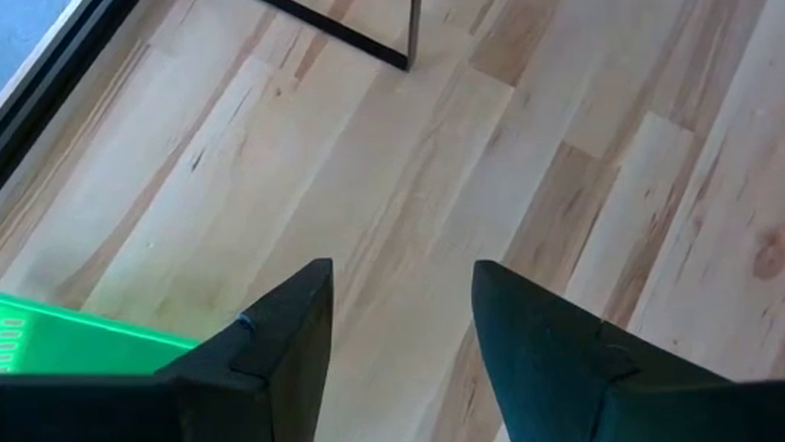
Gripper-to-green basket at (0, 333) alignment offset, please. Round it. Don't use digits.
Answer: Left by twenty-three centimetres / down by twelve centimetres
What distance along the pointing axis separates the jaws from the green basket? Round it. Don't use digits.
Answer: Fourteen centimetres
